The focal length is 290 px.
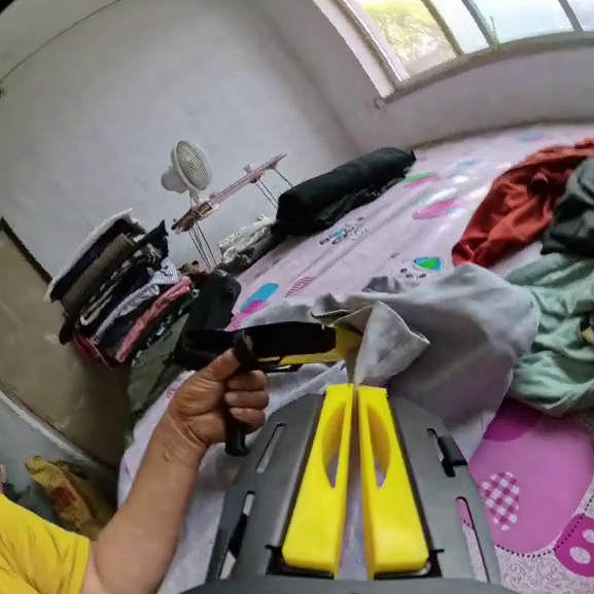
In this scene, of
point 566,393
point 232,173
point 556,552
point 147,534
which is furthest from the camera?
point 232,173

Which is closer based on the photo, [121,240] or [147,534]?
[147,534]

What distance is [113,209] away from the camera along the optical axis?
1.689 meters

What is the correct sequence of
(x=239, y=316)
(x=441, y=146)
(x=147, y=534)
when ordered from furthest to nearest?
(x=441, y=146)
(x=239, y=316)
(x=147, y=534)

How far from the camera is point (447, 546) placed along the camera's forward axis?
0.041 metres

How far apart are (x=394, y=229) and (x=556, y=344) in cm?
51.2

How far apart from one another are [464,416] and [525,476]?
0.213 feet

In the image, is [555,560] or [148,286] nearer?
[555,560]

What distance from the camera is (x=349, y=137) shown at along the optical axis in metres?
2.259

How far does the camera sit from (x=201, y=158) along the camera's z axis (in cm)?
115.5

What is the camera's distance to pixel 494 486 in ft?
0.451

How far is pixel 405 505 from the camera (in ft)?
0.177

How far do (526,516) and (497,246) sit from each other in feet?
1.106

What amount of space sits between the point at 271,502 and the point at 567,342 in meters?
0.260

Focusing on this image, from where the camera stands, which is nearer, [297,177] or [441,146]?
[441,146]

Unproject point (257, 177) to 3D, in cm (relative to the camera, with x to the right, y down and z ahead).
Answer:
(-24.6, -72.0, 172.7)

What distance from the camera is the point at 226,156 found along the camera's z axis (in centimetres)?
193.5

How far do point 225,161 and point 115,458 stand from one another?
2.236 metres

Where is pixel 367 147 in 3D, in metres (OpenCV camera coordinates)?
(0.501, -1.228, 2.208)

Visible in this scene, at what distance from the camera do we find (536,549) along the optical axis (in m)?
0.085

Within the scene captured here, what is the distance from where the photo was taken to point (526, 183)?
0.369 m

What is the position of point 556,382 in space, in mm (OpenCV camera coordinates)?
(200, 52, 158)

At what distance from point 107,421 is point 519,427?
2.338 m
